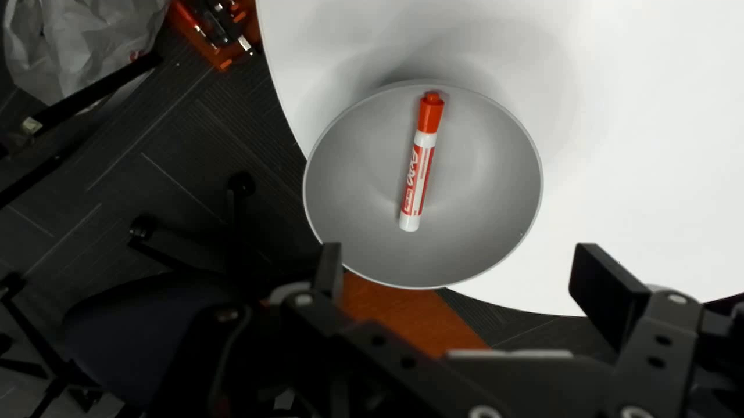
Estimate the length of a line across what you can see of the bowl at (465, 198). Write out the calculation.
Actual size ~ 16.9 cm
Opposite edges: (401, 287), (444, 85)
Size in the image = sqrt((444 - 401)**2 + (287 - 85)**2) = 207 px
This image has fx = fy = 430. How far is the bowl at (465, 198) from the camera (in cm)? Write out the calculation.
Depth = focal length * actual size / size in the image = 430 * 16.9 / 207 = 35.1 cm
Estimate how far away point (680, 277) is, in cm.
42.7
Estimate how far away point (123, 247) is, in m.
1.37
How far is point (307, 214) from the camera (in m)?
0.31
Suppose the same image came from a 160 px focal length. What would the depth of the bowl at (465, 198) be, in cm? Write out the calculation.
Depth = focal length * actual size / size in the image = 160 * 16.9 / 207 = 13.1 cm
